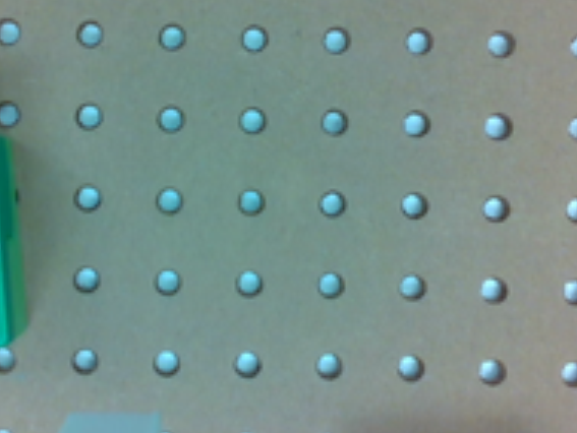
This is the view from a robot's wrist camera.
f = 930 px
Q1. Camera distance of the point at (575, 150), in cm? A rough figure will do.
A1. 30 centimetres

Q2. how far away is the point at (523, 193) from the camera in this shot
Report lengths in cm. A rough figure will do.
A2. 30 centimetres

Q3. What depth does the camera see the point at (373, 248) at, in cm? A rough figure will do.
A3. 29 centimetres

Q4. How far from the camera would you say the point at (261, 218) is, in cm? A rough figure will do.
A4. 29 centimetres

Q5. How far is it from the point at (373, 248) over to the point at (261, 218), in cm? A rough figure will do.
A5. 4 centimetres

